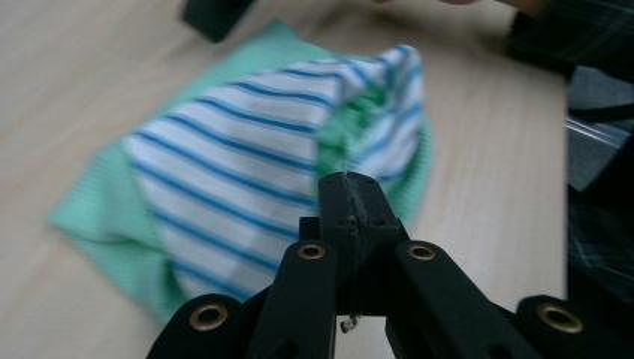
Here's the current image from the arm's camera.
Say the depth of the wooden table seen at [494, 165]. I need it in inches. 7.7 inches
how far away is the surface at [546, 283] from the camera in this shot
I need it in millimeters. 163 millimeters
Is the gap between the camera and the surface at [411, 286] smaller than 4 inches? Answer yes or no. yes
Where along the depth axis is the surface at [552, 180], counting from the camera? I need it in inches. 7.7 inches
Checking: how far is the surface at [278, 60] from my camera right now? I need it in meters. 0.206 meters
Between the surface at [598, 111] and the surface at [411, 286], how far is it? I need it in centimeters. 138.6 centimeters
